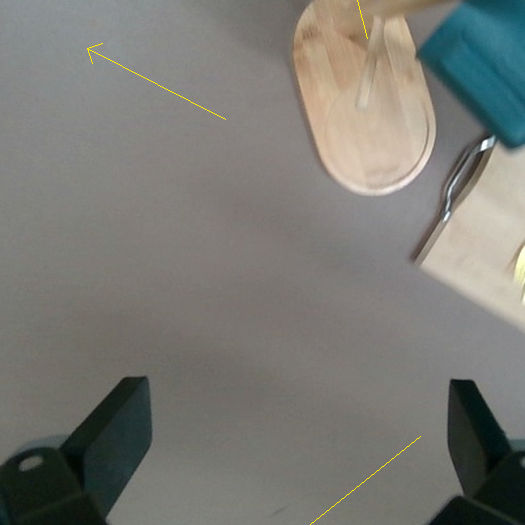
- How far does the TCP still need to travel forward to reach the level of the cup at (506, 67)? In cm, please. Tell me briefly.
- Looks like 14.9 centimetres.
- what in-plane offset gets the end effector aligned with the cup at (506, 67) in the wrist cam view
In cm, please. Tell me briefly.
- 11.4 centimetres to the right and 13.9 centimetres up should do it.
